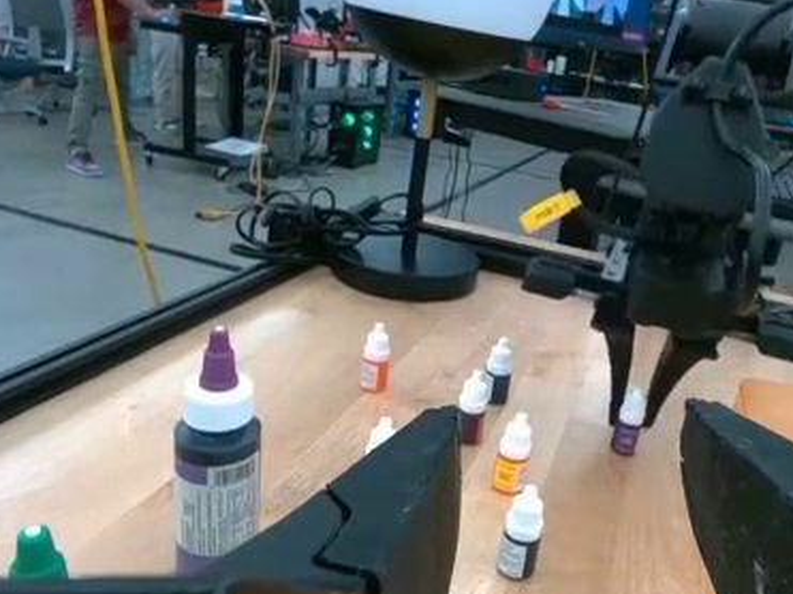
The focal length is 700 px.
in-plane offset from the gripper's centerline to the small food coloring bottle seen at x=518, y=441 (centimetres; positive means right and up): [-0.2, -15.6]
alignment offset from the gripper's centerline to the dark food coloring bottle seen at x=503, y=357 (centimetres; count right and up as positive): [-1.1, -15.2]
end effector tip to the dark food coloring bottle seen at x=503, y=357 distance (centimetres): 38.6
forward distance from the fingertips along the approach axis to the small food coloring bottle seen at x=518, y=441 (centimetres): 24.9
